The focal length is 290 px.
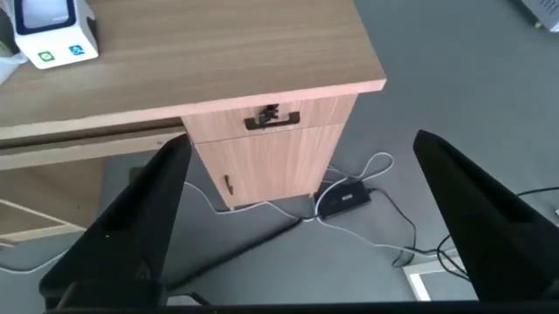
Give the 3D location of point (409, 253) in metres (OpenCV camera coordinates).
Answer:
(0.503, 0.370, 1.048)

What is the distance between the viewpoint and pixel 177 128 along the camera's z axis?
1.697ft

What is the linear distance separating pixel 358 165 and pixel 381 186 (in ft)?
0.397

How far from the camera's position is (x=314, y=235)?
1.073m

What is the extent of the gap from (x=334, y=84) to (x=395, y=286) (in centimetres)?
88.4

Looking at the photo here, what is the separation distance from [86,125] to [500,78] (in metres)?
1.591

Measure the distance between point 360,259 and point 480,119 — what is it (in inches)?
31.51

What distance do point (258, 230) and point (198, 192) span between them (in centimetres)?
26.9

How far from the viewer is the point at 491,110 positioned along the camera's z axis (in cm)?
121.2

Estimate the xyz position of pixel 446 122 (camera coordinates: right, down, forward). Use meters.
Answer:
(0.730, -0.137, 1.188)

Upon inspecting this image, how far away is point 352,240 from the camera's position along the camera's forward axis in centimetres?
106.5

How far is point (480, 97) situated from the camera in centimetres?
123.4

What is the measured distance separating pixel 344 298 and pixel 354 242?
0.199 m

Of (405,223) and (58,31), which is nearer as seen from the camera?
(58,31)

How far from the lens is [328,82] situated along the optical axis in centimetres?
46.0

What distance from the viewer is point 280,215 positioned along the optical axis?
1.098m

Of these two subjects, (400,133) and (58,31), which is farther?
(400,133)

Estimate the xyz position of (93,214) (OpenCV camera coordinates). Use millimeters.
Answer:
(-635, 209, 989)

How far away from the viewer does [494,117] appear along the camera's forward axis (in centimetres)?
120.1

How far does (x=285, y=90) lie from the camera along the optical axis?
0.453m
